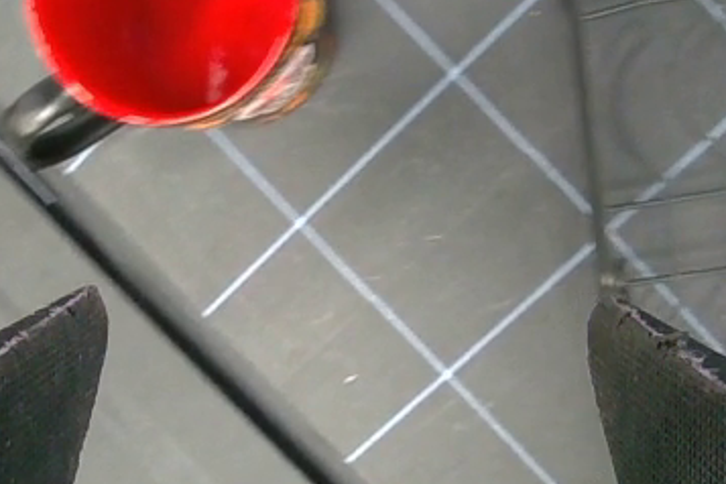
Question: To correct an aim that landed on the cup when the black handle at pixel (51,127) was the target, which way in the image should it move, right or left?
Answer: Left.

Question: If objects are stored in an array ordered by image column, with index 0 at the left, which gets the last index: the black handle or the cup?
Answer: The cup.

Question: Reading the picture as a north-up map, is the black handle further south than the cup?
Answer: Yes.

